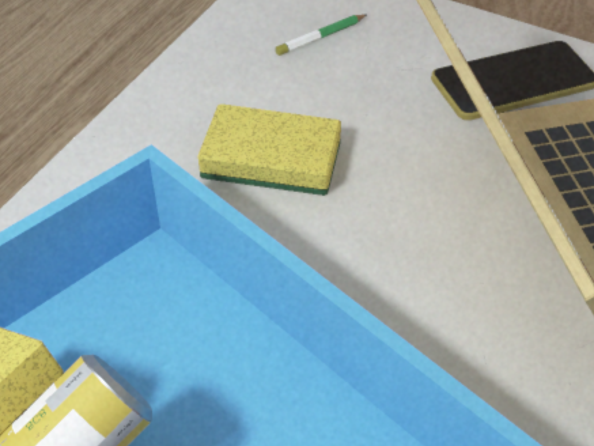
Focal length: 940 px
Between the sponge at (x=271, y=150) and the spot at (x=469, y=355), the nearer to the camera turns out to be the spot at (x=469, y=355).
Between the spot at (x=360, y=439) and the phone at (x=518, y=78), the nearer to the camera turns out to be the spot at (x=360, y=439).
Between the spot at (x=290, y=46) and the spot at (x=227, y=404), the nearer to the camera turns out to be the spot at (x=227, y=404).
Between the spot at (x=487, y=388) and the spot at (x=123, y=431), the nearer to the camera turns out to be the spot at (x=123, y=431).
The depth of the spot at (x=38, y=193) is 75.4 cm.
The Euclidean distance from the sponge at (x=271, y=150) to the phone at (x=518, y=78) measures 25.0 cm.
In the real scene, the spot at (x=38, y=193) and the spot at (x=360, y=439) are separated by 33.1 cm, point to point.
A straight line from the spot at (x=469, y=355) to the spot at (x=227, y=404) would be 17.0 cm long.
